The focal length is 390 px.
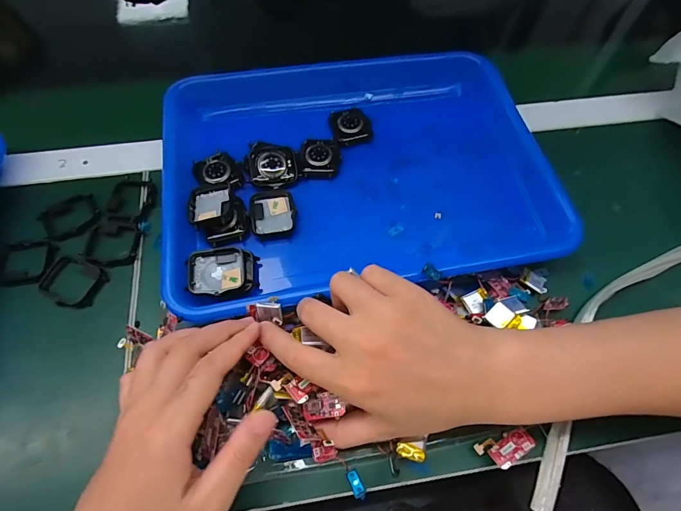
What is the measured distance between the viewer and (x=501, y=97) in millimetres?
383

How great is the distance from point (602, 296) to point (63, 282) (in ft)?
1.432

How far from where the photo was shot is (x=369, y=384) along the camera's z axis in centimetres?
21.0

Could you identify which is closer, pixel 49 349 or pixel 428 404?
pixel 428 404

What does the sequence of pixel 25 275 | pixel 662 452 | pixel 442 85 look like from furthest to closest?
pixel 662 452 → pixel 442 85 → pixel 25 275

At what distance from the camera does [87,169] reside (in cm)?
37.4

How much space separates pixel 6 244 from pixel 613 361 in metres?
0.457

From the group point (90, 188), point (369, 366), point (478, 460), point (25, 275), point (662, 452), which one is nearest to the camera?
point (369, 366)

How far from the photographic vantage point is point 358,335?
0.217 m

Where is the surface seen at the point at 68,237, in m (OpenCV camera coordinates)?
(-0.238, -0.015, 0.338)

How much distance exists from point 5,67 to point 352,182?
1.381 meters

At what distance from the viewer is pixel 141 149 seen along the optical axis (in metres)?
0.413

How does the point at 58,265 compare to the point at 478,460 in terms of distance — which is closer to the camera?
the point at 478,460

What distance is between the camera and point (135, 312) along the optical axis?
1.011 feet

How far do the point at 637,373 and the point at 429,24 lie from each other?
76.0 centimetres

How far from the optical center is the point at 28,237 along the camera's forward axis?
0.333 meters

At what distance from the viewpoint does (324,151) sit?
35.5cm

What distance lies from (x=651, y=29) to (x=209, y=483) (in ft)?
3.460

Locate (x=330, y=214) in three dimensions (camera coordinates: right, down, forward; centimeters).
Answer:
(-0.9, -3.6, 33.8)

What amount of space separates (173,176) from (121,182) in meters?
0.076

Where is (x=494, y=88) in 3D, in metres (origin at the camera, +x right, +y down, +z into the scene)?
(0.155, -0.168, 0.389)

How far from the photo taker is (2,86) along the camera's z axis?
1.165 m

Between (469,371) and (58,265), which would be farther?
(58,265)
